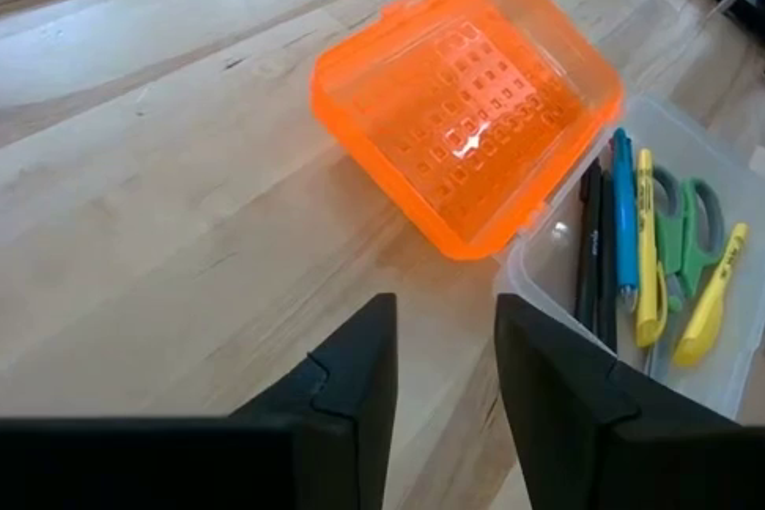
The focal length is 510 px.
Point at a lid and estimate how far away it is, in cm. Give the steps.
Pixel: (468, 93)
Endpoints: (384, 6), (553, 187)
Apparent size = √((553 - 384)² + (187 - 6)²) = 248 px
Real size ≈ 15.3 cm
Depth = focal length · real size / apparent size = 510 · 15.3 / 248 = 31.5 cm
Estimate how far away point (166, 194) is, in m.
0.25
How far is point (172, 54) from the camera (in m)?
0.29
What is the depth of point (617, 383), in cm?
6.7
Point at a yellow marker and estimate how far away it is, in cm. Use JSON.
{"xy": [702, 331], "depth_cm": 30.0}
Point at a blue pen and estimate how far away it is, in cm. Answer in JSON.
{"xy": [625, 194], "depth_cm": 33.4}
